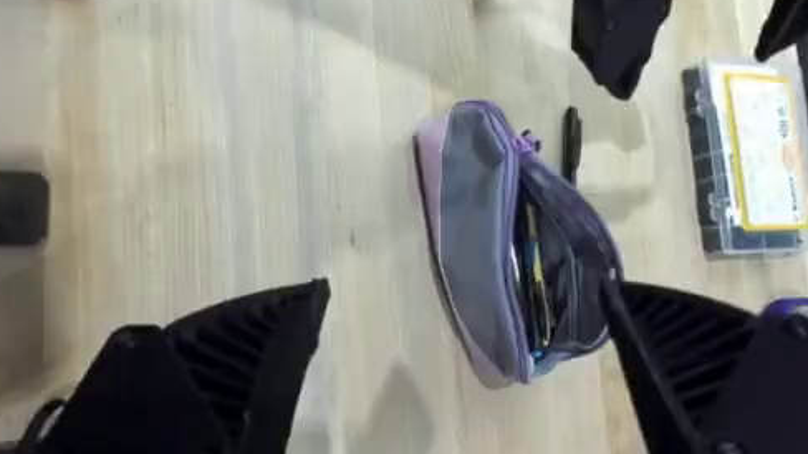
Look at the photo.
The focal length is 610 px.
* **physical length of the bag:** 21 centimetres
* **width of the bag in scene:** 13 centimetres
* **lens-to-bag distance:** 43 centimetres
